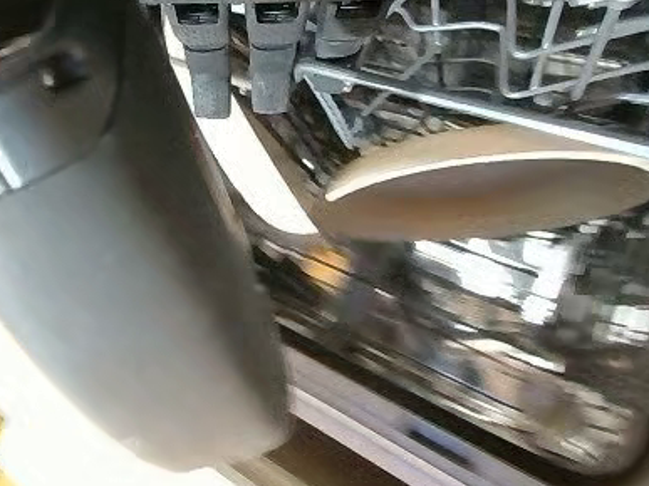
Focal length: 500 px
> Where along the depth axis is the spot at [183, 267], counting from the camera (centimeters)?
6.5 cm
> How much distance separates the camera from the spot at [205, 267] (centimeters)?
6.8 cm
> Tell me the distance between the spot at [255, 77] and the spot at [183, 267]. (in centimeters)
9.6 cm
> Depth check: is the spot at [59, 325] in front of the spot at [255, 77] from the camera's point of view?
yes
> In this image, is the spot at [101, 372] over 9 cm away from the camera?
no
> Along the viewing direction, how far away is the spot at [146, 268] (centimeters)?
6.1 cm
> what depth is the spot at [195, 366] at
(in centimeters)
7.5 cm
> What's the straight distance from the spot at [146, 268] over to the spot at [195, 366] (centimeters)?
2.1 cm
